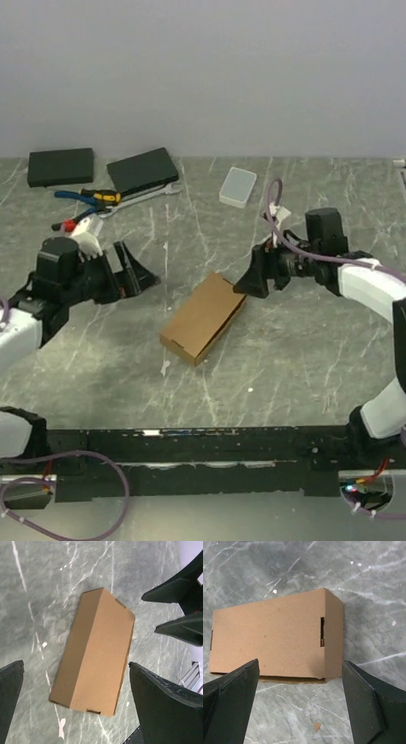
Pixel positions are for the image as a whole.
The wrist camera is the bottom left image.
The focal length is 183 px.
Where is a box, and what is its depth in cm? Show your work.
Position in the image: (94, 653)
Edge pixels: (80, 710), (113, 595)
Apparent span = sqrt((113 - 80)**2 + (710 - 595)**2) = 120 px
True span ~ 17.9 cm
Distance from the camera = focal length * true span / apparent span = 183 * 17.9 / 120 = 27.3 cm
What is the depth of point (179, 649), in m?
0.61
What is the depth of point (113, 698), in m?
0.28
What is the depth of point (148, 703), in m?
0.11
